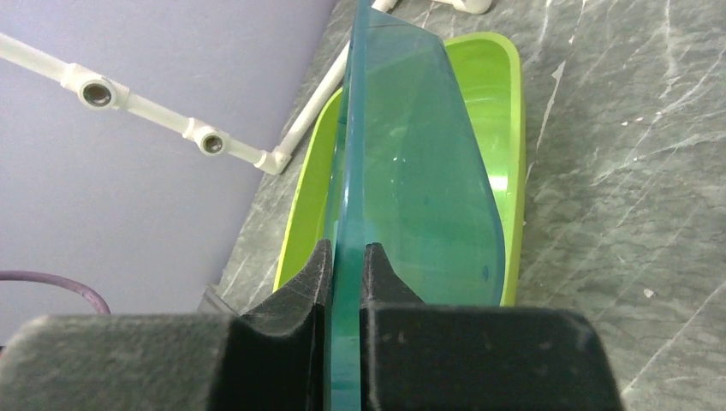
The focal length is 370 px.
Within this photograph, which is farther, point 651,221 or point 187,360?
point 651,221

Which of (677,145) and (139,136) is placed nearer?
(677,145)

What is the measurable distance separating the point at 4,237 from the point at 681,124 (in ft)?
2.557

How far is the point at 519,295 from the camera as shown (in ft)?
1.088

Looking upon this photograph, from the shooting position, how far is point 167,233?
2.100ft

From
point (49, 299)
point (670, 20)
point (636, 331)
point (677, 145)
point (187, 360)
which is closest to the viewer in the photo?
point (187, 360)

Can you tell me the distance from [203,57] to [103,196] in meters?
0.276

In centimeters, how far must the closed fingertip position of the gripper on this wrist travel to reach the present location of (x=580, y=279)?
24.1

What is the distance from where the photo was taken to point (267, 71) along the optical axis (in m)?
0.710

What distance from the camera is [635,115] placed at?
31.8cm

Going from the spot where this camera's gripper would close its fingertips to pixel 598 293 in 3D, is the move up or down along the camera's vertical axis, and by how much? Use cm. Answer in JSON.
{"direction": "down", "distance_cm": 5.2}

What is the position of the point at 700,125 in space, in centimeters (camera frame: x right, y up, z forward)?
(25.7, 6.1, 28.5)

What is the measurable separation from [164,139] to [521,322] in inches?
27.05

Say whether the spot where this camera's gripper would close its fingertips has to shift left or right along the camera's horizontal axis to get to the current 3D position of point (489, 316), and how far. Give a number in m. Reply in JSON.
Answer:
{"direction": "right", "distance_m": 0.017}

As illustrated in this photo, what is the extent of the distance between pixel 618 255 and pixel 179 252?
2.140 ft

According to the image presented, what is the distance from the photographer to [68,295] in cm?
55.7

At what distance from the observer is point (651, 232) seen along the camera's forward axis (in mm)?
283

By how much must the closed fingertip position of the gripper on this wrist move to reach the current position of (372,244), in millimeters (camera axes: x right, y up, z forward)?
(7, 4, -11)

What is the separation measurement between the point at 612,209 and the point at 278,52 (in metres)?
0.634

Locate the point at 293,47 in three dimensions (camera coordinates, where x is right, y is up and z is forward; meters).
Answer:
(-0.152, 0.311, 0.737)

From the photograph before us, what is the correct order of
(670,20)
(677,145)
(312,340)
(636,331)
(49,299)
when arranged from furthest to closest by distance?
(49,299), (670,20), (677,145), (636,331), (312,340)

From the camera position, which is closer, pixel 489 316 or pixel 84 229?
pixel 489 316

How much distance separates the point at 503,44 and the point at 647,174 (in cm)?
16.3

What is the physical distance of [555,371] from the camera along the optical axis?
0.030 metres

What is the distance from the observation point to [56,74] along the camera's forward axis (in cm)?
43.8

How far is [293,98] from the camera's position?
2.477ft

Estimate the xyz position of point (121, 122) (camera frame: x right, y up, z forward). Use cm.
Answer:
(-38.1, 12.6, 56.6)
